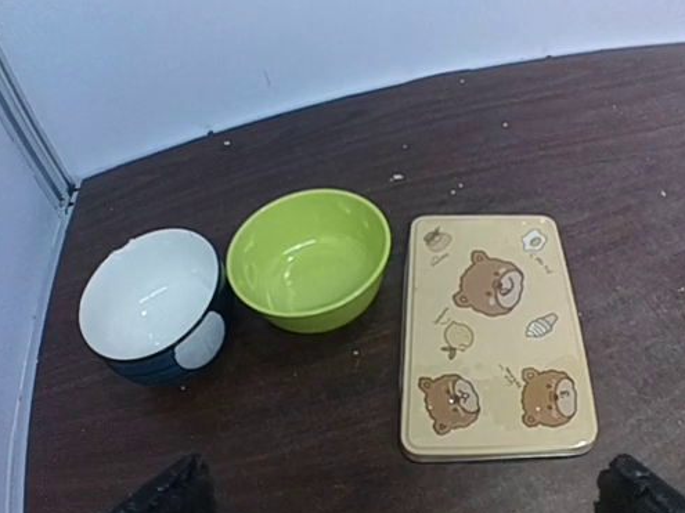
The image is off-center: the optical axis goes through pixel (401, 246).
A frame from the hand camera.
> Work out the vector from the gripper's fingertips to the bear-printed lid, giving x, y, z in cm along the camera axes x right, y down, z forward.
[5.6, 2.7, 18.2]
